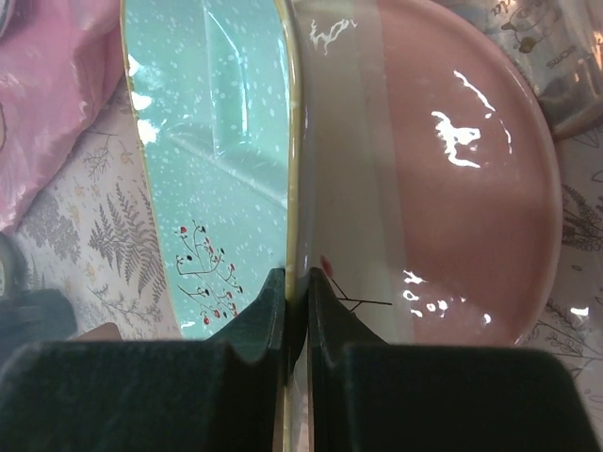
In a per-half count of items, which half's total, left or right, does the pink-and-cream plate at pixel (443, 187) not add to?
Left
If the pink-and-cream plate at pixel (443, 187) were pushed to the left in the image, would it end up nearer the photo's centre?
Yes
